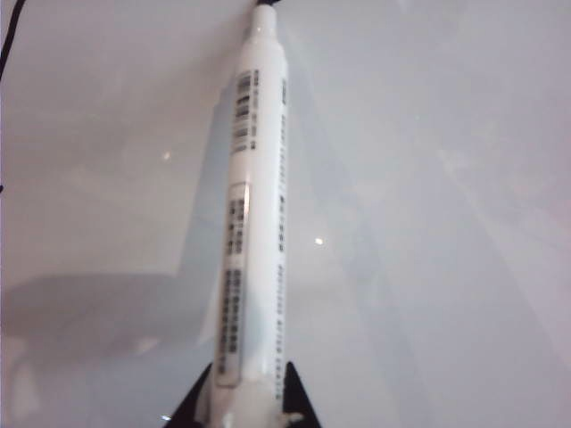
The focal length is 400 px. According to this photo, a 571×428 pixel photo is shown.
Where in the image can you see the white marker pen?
(254, 197)

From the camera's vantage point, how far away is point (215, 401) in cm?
8.2
